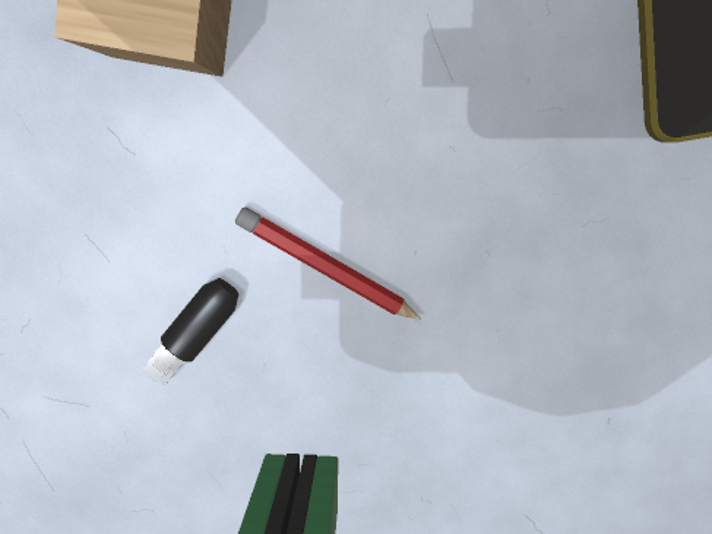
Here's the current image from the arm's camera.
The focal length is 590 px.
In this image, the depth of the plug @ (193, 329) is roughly 236 mm.
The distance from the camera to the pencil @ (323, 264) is 239 mm.
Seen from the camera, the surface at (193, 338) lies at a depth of 237 mm.
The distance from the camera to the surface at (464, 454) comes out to 267 mm.
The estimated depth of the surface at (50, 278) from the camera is 245 mm.
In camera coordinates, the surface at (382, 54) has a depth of 230 mm.
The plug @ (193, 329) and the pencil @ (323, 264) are 59 mm apart.
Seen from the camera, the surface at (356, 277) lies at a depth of 241 mm.
